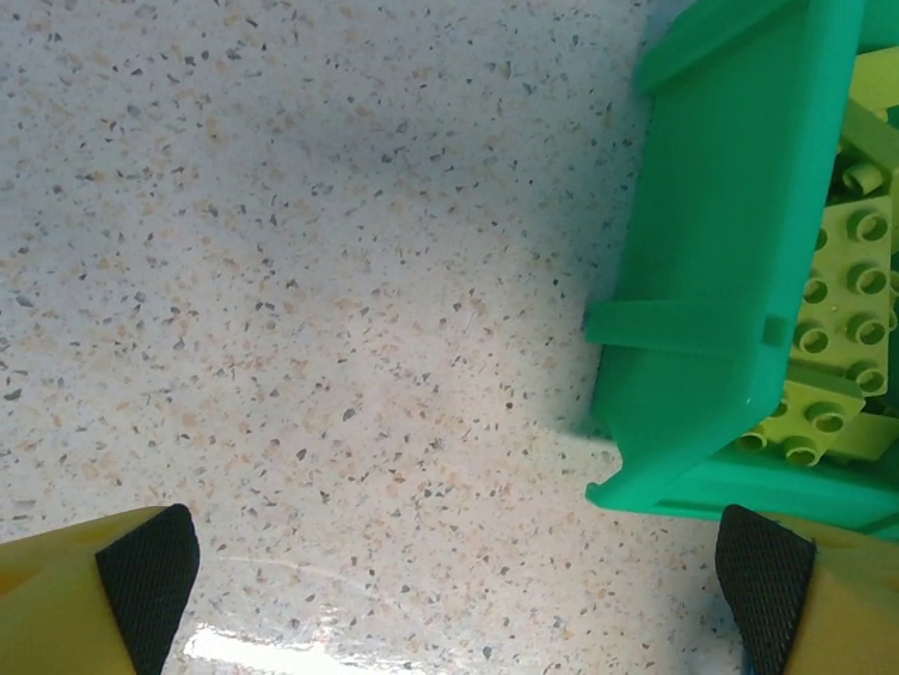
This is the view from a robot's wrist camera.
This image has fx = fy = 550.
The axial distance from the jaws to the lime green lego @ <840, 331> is 8.3 centimeters.
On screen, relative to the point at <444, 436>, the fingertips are lower.
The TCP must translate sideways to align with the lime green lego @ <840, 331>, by 11.7 centimeters right.
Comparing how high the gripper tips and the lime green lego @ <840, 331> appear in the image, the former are lower.
